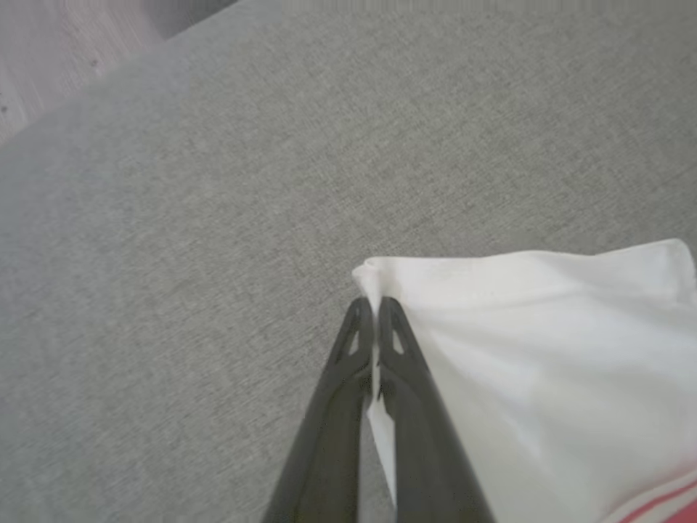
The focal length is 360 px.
Who is nearer to the camera, the spot at <531, 301> or the spot at <245, 244>?
spot at <531, 301>
depth of the spot at <131, 348>
Report lengths in centimeters. Leave out the unit.
13.3
does the camera sit more than 7 centimeters from the spot at <578, 21>
Write 1 for yes and 0 for no.
1
Which is more close to camera, the spot at <245, 40> or the spot at <666, 268>?
spot at <666, 268>
Please compute the straight-line distance between the spot at <245, 244> and the spot at <245, 40>. Report lengths in centimeters. Leave out the unit.
9.5
From where this photo was taken, how far away is the spot at <487, 413> in centimeters? Leave out the unit.
11.2
